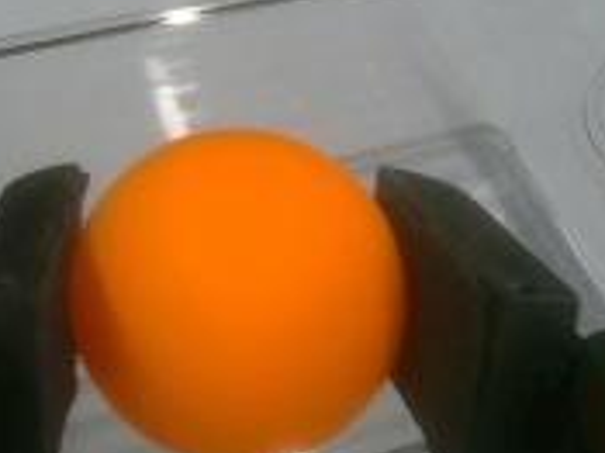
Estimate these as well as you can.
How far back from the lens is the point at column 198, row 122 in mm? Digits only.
226
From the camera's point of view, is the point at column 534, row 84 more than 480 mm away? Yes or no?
No.
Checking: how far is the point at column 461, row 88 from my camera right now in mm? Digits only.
246
